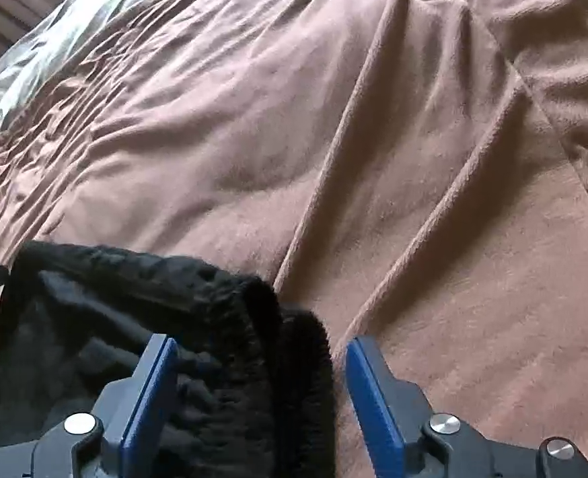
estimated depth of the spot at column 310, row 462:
15 centimeters.
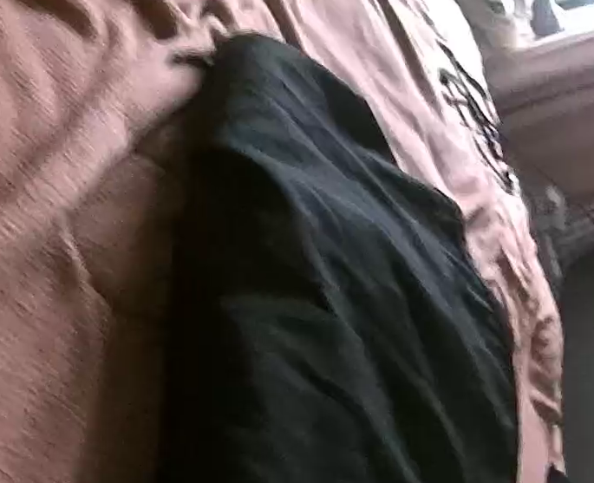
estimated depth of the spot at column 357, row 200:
17 centimeters.
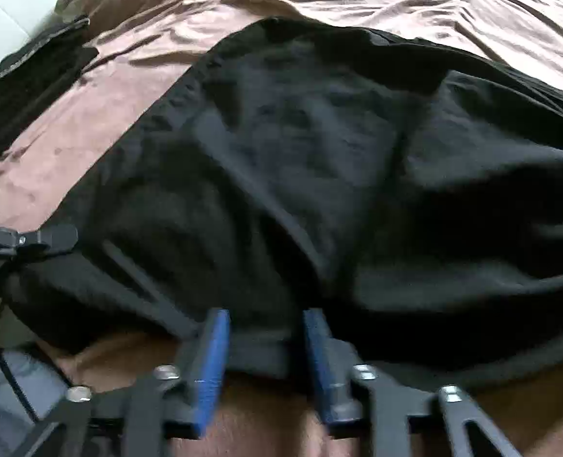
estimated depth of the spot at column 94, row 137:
27 centimeters.
